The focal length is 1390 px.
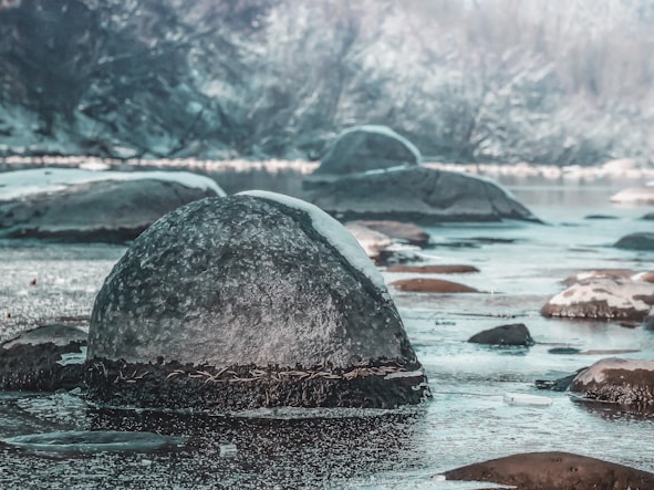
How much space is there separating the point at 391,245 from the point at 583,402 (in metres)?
6.55

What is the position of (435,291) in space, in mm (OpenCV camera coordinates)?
(692, 297, 8821)

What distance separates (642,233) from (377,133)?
1010 centimetres

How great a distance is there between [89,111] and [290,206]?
105 ft

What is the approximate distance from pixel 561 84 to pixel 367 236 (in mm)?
32332

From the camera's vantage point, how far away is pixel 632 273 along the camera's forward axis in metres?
10.0

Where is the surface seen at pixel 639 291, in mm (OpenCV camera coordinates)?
(1756, 262, 7716)

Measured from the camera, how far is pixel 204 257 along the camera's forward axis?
5.06 m

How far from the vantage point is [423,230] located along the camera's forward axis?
46.0 ft

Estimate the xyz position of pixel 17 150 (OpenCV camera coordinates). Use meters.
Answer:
(-7.34, -2.23, 33.38)

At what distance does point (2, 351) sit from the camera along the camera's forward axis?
5.32 meters

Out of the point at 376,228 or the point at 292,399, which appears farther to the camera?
the point at 376,228

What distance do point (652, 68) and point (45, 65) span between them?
20.1 m

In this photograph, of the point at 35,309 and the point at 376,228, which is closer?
the point at 35,309

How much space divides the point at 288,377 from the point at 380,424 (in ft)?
1.44

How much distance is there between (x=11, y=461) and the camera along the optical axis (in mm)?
3842

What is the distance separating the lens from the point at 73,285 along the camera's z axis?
8.92 metres

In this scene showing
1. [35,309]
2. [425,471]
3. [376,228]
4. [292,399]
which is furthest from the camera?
[376,228]

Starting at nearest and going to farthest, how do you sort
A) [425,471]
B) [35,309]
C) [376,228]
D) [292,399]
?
[425,471] < [292,399] < [35,309] < [376,228]

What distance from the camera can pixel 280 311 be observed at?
4.87 metres

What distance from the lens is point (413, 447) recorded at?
4146 millimetres

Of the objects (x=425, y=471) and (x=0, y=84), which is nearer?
(x=425, y=471)

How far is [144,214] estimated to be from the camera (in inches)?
509
